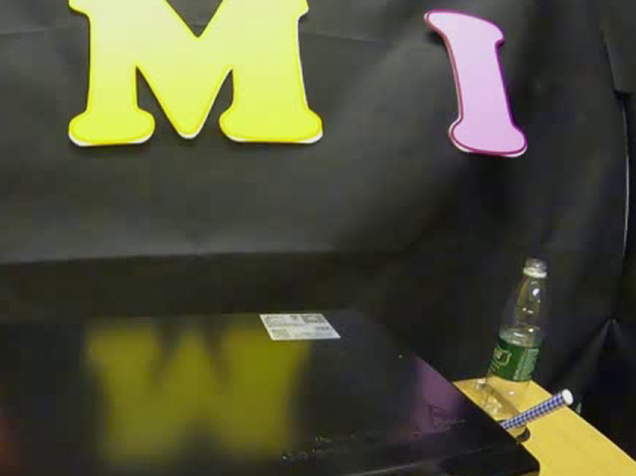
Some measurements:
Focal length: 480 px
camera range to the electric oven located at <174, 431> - 15.9 cm
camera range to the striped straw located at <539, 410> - 34.6 cm
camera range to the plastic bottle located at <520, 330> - 50.4 cm
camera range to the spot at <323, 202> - 62.5 cm
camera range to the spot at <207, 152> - 56.7 cm
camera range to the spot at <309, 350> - 25.2 cm
